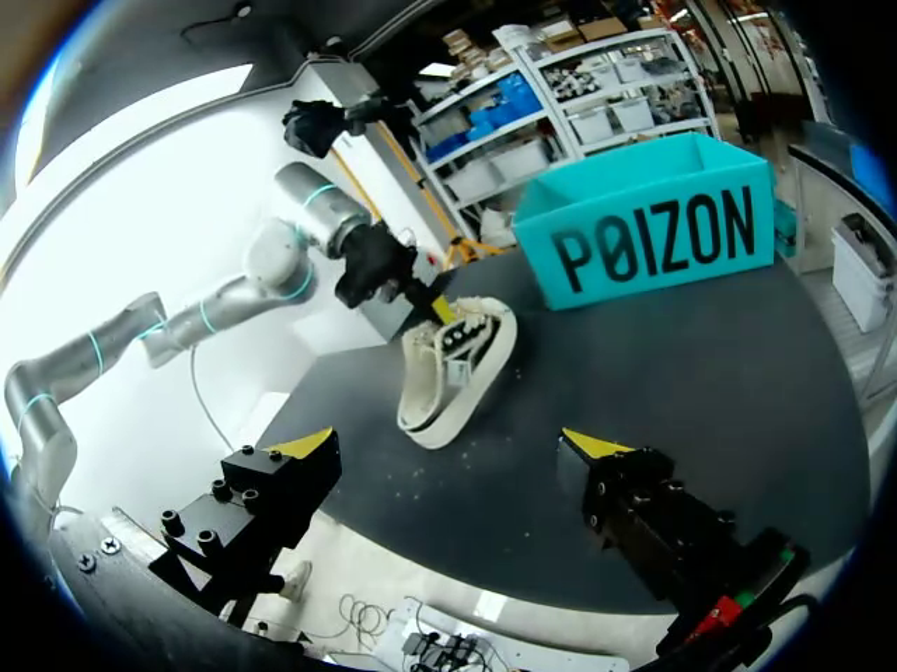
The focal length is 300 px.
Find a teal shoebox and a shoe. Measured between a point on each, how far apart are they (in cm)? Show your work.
Teal shoebox: at (667, 210), depth ≈ 26.9 cm
Shoe: at (453, 360), depth ≈ 37.1 cm
Gap in the image plane ≈ 32.2 cm
Depth gap = 37.1 - 26.9 = 10.2 cm
Straight-line distance = sqrt(gap in the image plane^2 + depth gap^2) = sqrt(32.2^2 + 10.2^2) = 33.8 cm
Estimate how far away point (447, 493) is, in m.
0.301
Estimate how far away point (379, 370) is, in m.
0.613
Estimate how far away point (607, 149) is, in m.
1.579
